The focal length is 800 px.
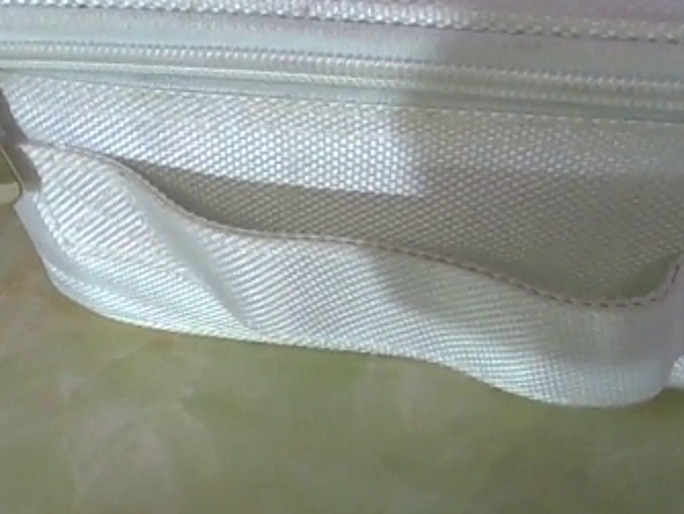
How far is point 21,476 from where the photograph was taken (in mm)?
188

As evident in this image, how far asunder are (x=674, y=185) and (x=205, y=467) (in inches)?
4.65

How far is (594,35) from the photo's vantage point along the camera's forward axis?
125mm

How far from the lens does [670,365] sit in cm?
15.1

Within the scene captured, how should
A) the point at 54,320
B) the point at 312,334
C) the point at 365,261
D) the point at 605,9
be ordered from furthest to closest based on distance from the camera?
the point at 54,320 → the point at 312,334 → the point at 365,261 → the point at 605,9

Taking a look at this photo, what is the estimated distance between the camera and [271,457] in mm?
183

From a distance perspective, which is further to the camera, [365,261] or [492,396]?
[492,396]

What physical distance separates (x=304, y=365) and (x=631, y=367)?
0.278 feet

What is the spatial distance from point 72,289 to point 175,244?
0.175 ft

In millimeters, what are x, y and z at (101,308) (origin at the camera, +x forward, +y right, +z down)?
(214, -63, 14)

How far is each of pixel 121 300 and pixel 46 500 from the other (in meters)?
0.051

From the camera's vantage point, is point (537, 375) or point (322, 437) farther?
point (322, 437)

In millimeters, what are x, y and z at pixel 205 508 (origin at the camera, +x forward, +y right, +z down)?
(176, -30, 56)

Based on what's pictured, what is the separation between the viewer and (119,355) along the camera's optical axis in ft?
0.694

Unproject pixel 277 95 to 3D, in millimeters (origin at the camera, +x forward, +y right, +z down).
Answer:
(144, -11, -28)

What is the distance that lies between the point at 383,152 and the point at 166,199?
0.047 m

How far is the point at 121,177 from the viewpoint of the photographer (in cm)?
16.6

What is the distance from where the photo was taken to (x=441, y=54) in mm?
133

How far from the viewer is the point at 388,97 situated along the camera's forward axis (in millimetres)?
138

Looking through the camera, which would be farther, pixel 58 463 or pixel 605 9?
pixel 58 463

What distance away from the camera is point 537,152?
0.445 feet

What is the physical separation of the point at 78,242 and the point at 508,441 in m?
0.109

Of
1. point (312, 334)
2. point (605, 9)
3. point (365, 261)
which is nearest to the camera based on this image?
point (605, 9)
